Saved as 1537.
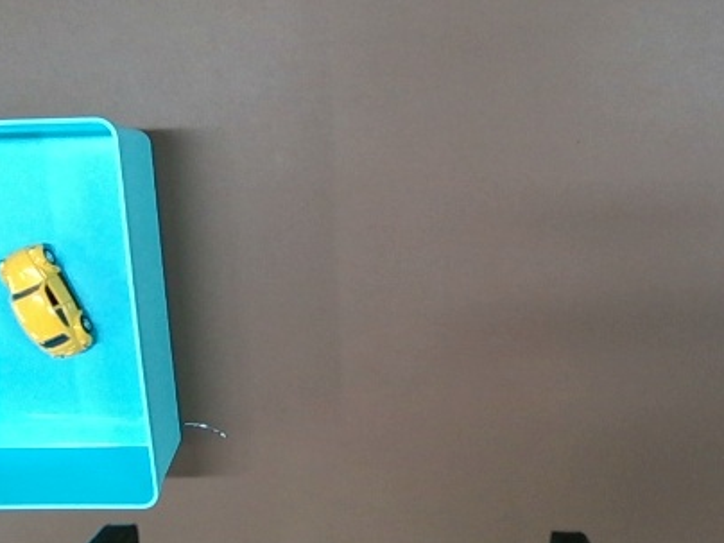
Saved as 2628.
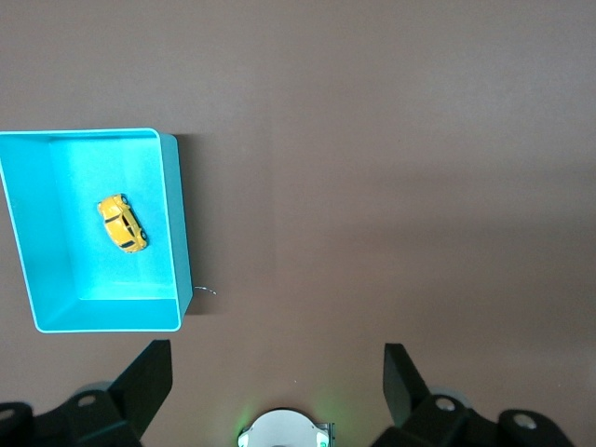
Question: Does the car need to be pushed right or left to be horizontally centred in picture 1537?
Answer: Right.

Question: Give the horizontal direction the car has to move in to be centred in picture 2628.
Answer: Right.

